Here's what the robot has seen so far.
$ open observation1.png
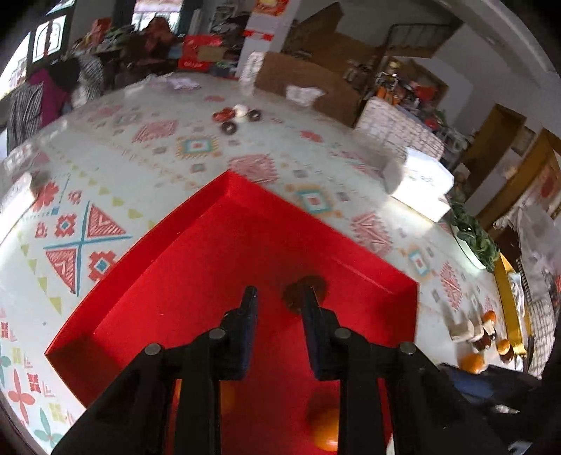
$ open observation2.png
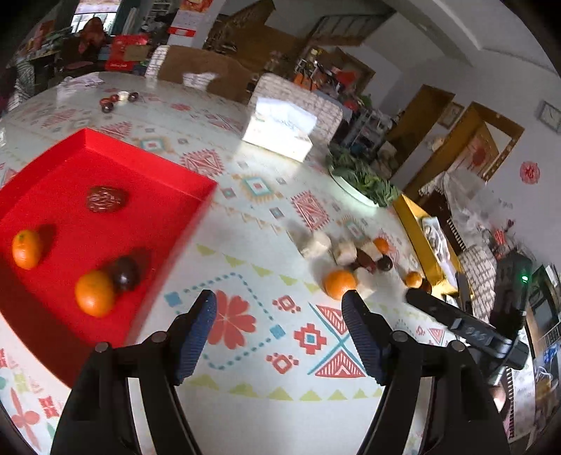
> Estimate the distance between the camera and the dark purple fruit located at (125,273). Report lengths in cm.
Its depth is about 12.5 cm.
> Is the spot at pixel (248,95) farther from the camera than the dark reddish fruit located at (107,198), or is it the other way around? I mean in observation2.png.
Farther: the spot at pixel (248,95)
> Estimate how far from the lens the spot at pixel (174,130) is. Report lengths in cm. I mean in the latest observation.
Somewhere near 32.2 cm.
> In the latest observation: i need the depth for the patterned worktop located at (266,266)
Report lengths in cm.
That's 22.7 cm.
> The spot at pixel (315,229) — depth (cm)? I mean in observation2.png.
Roughly 31.0 cm.
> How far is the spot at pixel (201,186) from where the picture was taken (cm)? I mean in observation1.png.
I'd say 22.9 cm.
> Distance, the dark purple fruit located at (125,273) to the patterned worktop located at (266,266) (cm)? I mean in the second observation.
Close to 14.1 cm.
